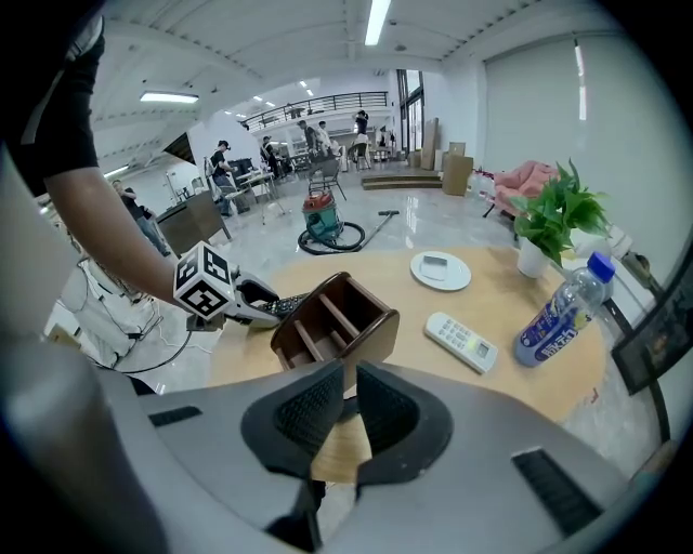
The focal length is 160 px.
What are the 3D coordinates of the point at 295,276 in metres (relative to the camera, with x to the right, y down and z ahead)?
(-0.149, -0.003, 0.437)

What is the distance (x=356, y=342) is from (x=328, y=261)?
1.127ft

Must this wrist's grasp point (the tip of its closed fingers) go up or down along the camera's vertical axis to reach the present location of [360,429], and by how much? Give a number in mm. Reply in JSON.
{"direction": "down", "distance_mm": 150}

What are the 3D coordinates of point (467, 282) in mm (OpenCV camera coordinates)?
(272, 12, 328)

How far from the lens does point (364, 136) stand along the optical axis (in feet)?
10.507

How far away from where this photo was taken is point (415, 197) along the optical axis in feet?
7.913

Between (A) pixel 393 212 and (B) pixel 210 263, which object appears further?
(A) pixel 393 212

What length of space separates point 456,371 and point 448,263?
273 millimetres

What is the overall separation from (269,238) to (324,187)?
1.304m

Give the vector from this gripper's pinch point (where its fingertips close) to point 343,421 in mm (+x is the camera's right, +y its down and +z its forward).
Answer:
(0, 146, 76)

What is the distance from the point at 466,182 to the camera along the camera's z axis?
221.8 cm

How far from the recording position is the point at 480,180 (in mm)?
1886

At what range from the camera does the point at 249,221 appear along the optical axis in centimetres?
255.3

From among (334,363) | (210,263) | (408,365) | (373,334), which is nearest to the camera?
(334,363)

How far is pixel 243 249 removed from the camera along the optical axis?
1.714 metres

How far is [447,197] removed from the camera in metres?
2.348

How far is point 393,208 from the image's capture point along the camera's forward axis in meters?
2.067

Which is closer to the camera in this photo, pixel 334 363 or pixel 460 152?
pixel 334 363

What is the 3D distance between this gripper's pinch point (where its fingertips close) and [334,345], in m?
0.165

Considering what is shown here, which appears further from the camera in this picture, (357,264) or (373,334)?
(357,264)

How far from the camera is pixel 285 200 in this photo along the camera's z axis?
3260mm

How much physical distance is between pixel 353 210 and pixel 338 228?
0.783 m

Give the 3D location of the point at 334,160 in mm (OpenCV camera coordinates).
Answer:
(-229, -1791, 2177)

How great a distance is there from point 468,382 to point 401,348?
0.121 meters

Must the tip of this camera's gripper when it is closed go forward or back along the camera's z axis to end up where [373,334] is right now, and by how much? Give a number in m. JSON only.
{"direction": "forward", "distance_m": 0.052}

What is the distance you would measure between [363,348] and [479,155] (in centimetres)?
360.2

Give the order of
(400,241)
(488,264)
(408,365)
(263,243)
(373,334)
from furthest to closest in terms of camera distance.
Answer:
1. (263,243)
2. (400,241)
3. (488,264)
4. (408,365)
5. (373,334)
